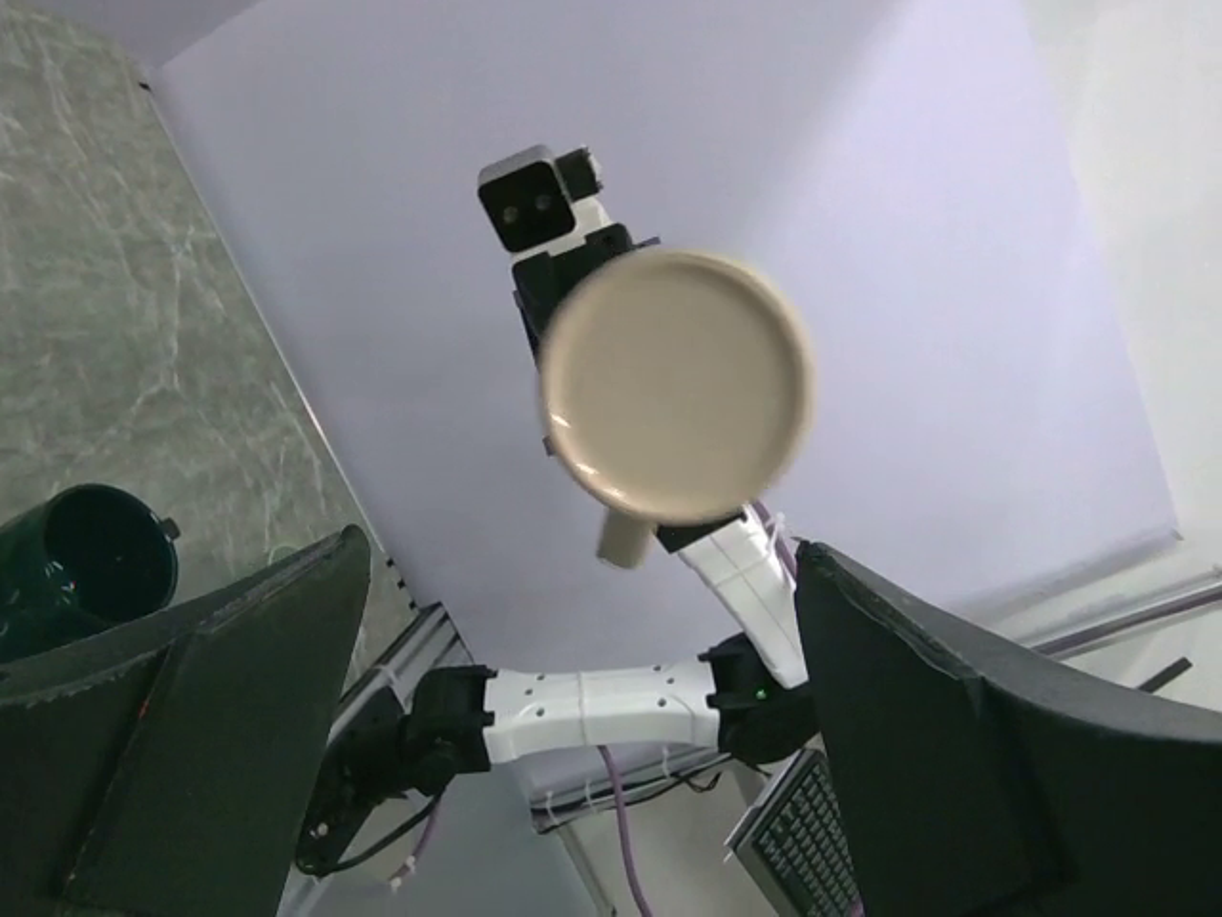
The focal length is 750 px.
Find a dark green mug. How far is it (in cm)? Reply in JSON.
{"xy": [86, 558], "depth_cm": 46.9}
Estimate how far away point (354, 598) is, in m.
0.141
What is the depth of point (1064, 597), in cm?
89.1
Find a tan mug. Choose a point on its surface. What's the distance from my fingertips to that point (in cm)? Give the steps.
Where the fingertips would meet: at (578, 552), depth: about 14.9 cm
Tan mug: at (676, 367), depth: about 19.5 cm
Forward = object depth - fingertip depth = 19.5 - 14.9 = 4.6 cm
Right of the fingertips: about 2.4 cm
Down from the fingertips: about -4.3 cm
Straight-line distance = sqrt(forward^2 + right^2 + down^2) = sqrt(4.6^2 + 2.4^2 + (-4.3)^2) = 6.7 cm
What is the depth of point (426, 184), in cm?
84.6
